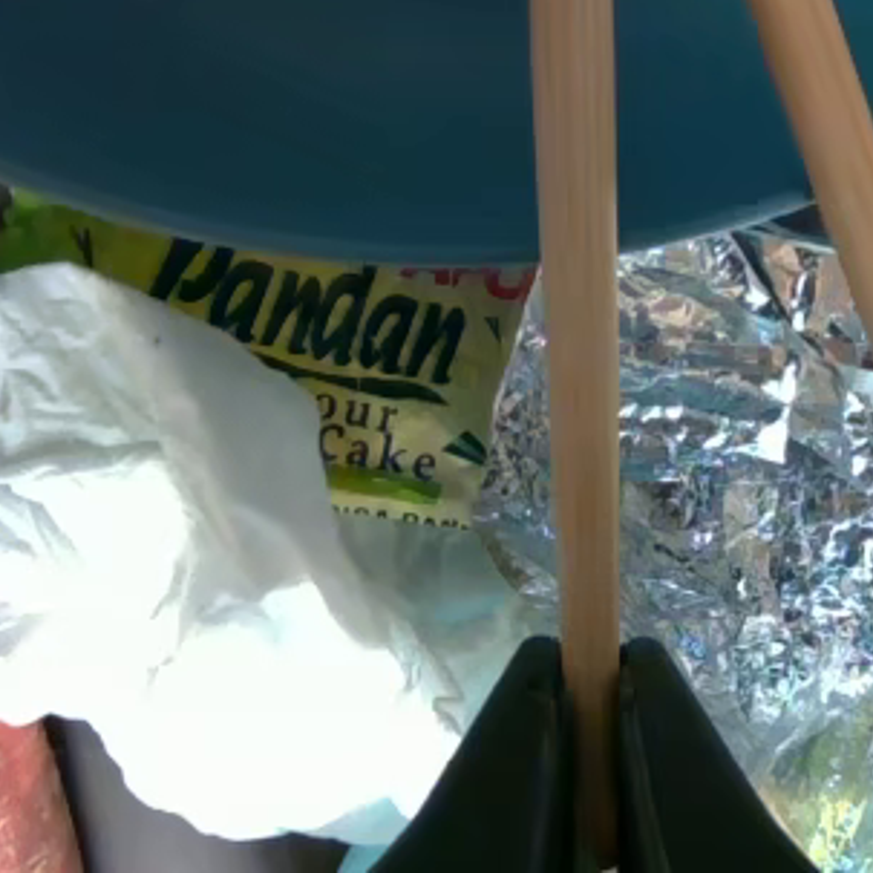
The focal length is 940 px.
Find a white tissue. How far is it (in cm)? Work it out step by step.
Position in the image: (44, 439)
Opposite edges: (20, 720), (154, 300)
Size in pixels = sqrt((154 - 20)**2 + (720 - 300)**2) = 441 px
Real size ~ 5.0 cm
Distance = focal length * real size / size in pixels = 940 * 5.0 / 441 = 10.7 cm
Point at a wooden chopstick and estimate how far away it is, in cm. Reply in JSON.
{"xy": [834, 113], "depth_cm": 8.4}
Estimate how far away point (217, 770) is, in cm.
11.1
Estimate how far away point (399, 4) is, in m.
0.121
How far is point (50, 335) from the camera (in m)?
0.102
